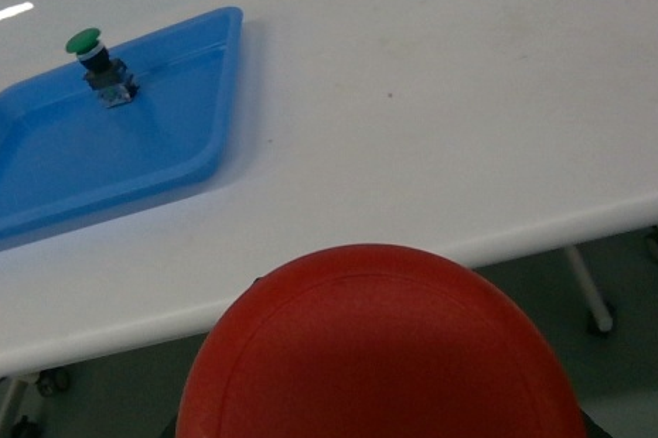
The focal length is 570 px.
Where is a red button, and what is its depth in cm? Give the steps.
Location: (382, 379)
Endpoints: (190, 371), (563, 371)
Size in the image = 563 - 190 = 373 px
Real size ≈ 4.5 cm
Depth = focal length * real size / size in the image = 570 * 4.5 / 373 = 6.9 cm
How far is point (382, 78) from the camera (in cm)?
46.8
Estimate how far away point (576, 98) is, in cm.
37.7
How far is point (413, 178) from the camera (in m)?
0.376
